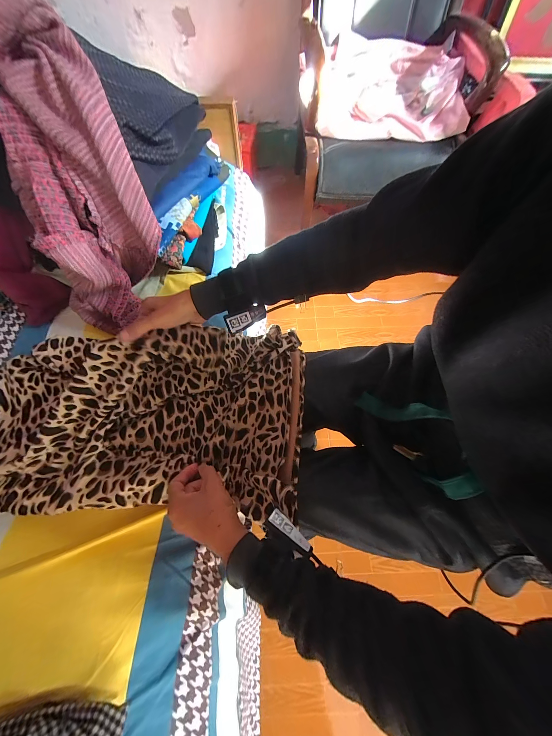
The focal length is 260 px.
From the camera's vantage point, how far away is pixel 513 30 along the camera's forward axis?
0.96m

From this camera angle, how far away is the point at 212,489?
0.34 metres

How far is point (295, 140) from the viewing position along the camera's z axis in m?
1.43

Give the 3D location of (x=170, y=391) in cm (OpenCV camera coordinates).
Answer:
(-18.6, 4.1, 45.2)

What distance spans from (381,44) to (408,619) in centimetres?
164.9

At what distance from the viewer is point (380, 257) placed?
0.35 meters

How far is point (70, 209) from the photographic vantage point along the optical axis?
0.41 m

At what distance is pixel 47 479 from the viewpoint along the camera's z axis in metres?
0.40

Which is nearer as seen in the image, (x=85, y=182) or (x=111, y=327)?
(x=85, y=182)

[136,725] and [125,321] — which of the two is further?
[125,321]

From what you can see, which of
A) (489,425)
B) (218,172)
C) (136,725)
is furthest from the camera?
(218,172)

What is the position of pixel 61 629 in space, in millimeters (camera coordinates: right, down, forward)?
(-278, 338, 332)

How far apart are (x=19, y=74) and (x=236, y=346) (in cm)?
48.1

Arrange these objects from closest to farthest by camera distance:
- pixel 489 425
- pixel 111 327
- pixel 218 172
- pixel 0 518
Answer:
pixel 489 425, pixel 0 518, pixel 111 327, pixel 218 172

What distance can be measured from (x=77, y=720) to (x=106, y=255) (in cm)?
61.9

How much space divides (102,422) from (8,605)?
248 mm

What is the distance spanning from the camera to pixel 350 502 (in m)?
0.39

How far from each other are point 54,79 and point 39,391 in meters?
0.46

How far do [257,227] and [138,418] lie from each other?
60.4 centimetres

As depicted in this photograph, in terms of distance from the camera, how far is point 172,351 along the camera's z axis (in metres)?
0.42

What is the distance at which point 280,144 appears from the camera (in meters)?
1.42

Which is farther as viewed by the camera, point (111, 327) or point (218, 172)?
point (218, 172)

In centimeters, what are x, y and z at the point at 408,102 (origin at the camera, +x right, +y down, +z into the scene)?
(48.6, -97.7, 94.5)
